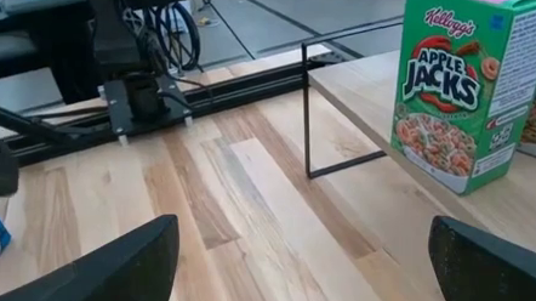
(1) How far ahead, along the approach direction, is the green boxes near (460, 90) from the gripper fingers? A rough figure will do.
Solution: About 0.13 meters.
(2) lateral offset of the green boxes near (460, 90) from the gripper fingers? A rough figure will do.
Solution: 0.10 meters to the right.
